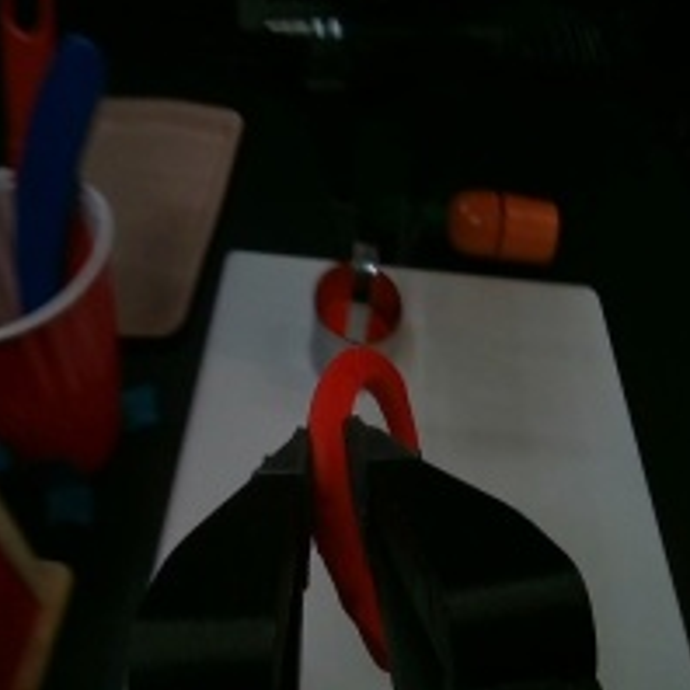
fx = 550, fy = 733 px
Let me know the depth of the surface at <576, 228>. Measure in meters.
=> ~0.42 meters
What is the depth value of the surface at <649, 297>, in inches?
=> ~15 inches
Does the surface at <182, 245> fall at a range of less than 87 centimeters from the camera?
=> yes
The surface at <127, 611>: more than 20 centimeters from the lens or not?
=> yes
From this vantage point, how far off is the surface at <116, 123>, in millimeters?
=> ~479 millimeters
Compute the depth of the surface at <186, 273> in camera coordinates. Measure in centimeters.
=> ~38 centimeters
